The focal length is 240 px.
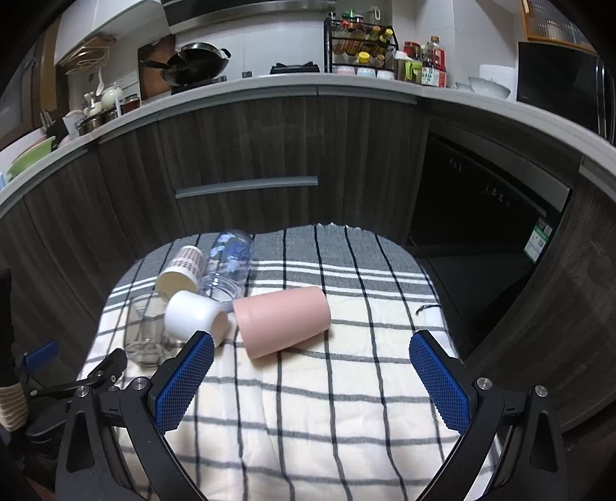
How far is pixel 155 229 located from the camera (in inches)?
37.25

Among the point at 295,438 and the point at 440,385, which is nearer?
the point at 440,385

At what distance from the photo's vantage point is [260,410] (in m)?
0.225

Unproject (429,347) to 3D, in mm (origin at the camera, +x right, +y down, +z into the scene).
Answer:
(52, 36, 90)

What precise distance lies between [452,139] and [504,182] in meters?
0.262

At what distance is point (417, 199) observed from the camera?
0.882m

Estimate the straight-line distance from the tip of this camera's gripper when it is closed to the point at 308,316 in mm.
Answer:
138

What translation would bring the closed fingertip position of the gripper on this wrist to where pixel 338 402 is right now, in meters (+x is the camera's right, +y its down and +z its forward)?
(0.029, 0.118, 0.104)

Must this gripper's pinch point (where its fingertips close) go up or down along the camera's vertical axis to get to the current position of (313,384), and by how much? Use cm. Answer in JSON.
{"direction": "down", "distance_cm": 10.3}

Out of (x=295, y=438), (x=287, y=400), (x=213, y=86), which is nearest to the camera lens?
(x=295, y=438)

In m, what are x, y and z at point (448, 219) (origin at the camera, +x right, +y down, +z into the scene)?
(0.450, -0.146, 0.676)

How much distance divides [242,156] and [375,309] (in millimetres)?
733

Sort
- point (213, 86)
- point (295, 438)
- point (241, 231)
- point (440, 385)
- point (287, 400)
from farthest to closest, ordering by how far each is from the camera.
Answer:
point (213, 86)
point (241, 231)
point (287, 400)
point (295, 438)
point (440, 385)

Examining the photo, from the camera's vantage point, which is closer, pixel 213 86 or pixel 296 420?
pixel 296 420

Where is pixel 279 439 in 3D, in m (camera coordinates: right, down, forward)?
(-0.034, 0.185, 0.199)

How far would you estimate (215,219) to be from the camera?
0.946 meters

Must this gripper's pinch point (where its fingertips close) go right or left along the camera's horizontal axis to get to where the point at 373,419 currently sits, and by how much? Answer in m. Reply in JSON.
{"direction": "right", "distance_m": 0.067}

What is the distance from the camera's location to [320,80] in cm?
60.1

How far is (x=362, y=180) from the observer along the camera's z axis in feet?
2.863

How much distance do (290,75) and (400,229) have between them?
786 mm

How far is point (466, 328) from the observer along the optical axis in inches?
23.49

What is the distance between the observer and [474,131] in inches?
17.89

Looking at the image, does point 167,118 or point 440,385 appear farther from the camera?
point 167,118

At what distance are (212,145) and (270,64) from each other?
721 millimetres

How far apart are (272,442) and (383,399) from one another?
0.133 metres

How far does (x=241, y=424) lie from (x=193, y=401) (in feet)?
0.222

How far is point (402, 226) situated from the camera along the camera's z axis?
101.2 cm
